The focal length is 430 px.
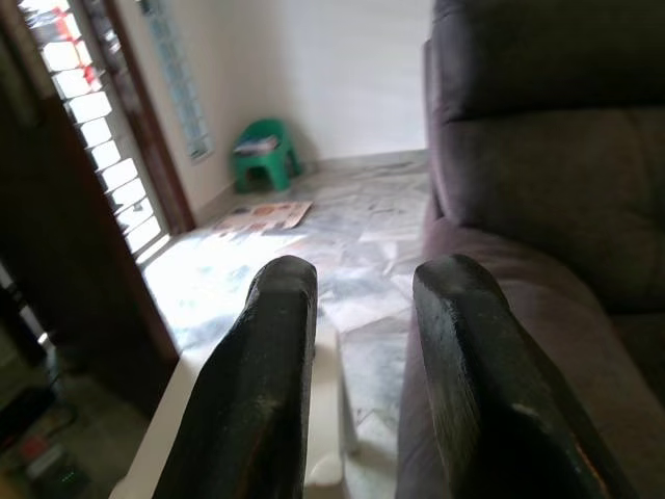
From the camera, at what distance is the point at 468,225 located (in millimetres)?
739

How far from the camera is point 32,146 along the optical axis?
2.547 ft

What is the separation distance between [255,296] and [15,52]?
32.29 inches

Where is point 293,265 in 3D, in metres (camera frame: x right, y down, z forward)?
(-0.010, 0.004, 0.093)

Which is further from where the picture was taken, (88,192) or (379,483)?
(379,483)

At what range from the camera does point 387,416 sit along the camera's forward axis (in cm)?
109.1

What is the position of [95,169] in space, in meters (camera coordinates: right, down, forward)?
(-0.438, -0.141, 0.751)

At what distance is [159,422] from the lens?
74.3cm

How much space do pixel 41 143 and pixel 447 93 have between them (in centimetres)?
73.5

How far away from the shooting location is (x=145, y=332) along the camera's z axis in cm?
86.6

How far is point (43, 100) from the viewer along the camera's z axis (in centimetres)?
69.8

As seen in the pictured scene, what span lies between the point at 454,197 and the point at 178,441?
0.73 metres

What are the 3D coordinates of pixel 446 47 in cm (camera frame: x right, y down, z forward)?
(18.3, -34.0, 70.6)

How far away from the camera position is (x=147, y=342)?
894 mm

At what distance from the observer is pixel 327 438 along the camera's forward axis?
0.65 metres

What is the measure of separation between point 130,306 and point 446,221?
650 millimetres

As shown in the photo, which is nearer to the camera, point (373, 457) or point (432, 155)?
point (432, 155)

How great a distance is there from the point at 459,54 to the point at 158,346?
80.1 centimetres

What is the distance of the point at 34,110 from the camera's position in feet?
2.33

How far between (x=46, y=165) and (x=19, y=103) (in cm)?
11.8
